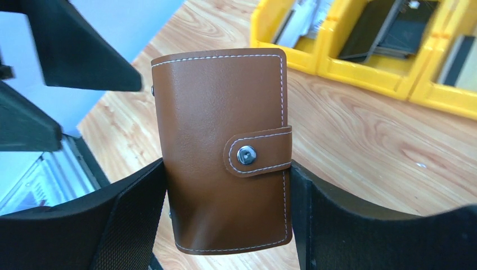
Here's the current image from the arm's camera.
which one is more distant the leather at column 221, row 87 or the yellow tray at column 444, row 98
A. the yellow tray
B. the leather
A

